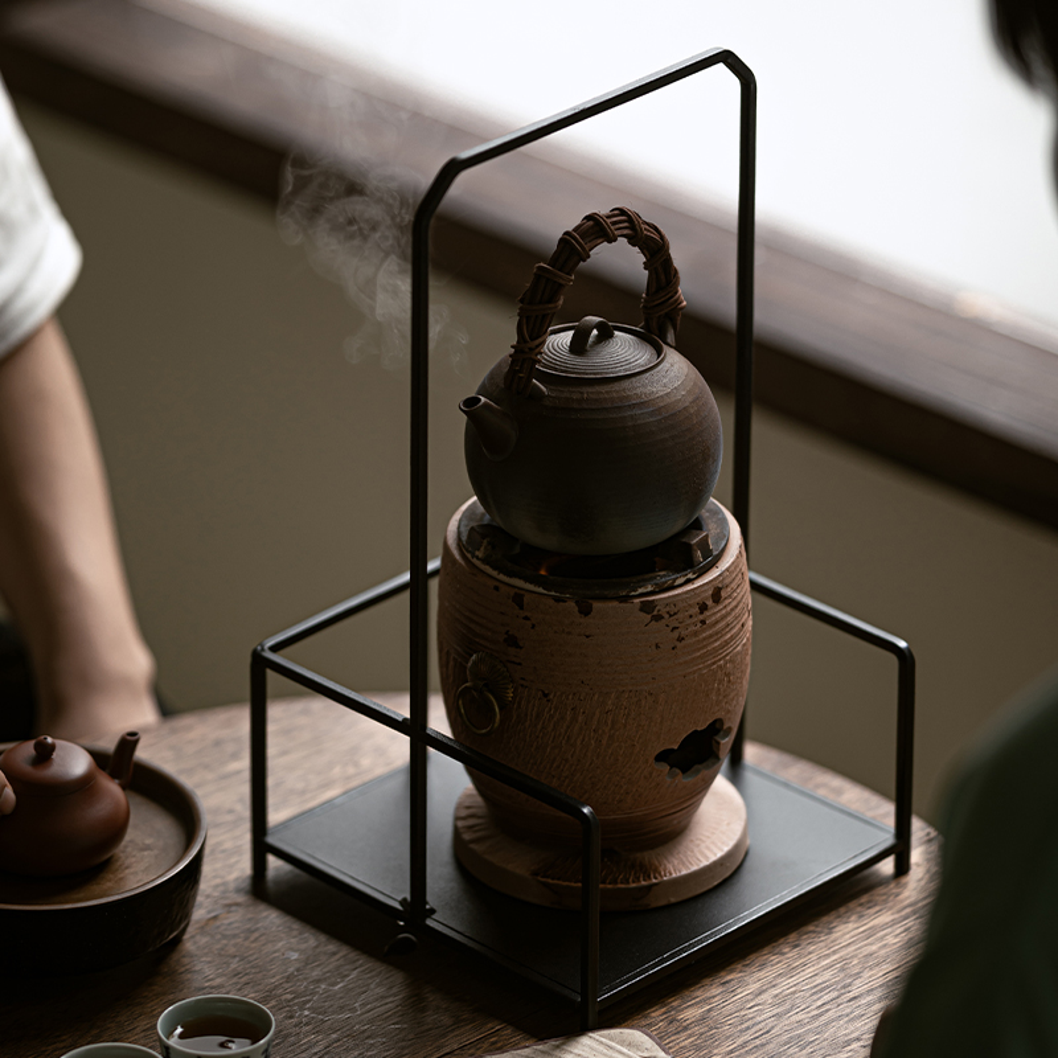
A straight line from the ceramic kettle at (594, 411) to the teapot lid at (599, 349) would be 0.05m long.
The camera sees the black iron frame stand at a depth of 1.28m.
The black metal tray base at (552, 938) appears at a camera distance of 1.30m.
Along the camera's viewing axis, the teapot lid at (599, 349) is 1.26m out.
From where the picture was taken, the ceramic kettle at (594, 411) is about 1.23m away.
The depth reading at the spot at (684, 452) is 1.25m.
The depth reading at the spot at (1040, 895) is 0.86m.
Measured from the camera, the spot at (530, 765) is 1.28m away.
